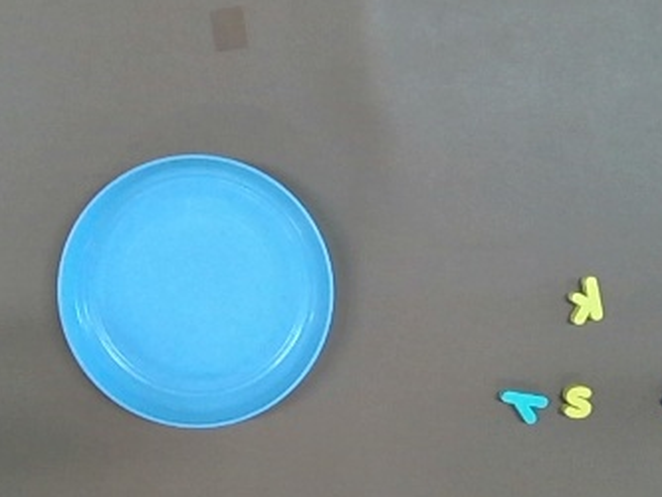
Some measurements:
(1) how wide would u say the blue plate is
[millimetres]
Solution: 198 mm
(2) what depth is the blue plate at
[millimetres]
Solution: 567 mm
